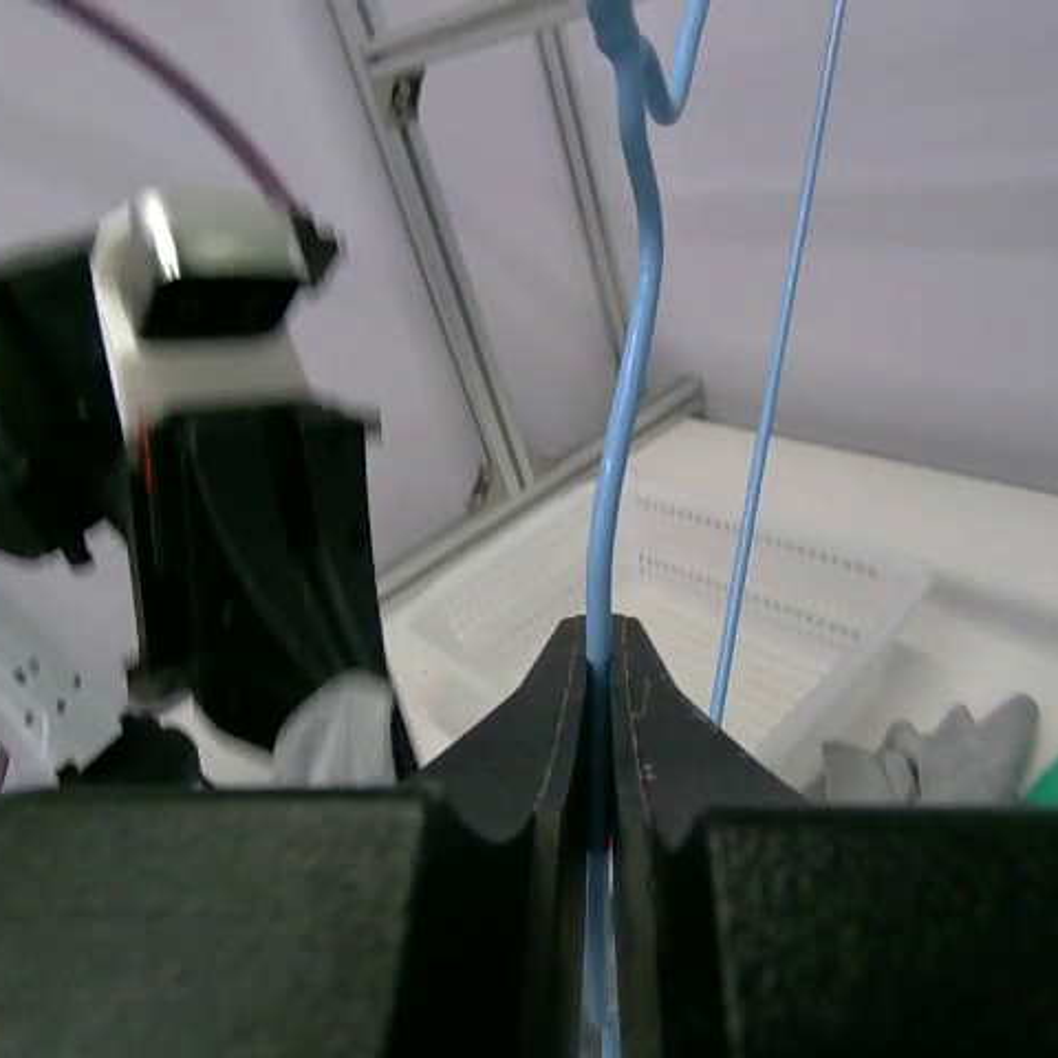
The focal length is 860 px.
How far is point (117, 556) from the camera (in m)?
0.831
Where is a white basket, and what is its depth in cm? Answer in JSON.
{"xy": [827, 611], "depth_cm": 66.5}
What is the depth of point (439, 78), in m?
0.905
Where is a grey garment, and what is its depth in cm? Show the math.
Position in the image: (968, 761)
Edge pixels: (823, 749), (1032, 749)
Size in the image = 1032 - 823 = 209 px
True size: about 13.2 cm
Depth = focal length * true size / size in the image = 860 * 13.2 / 209 = 54.3 cm
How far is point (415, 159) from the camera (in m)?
0.792
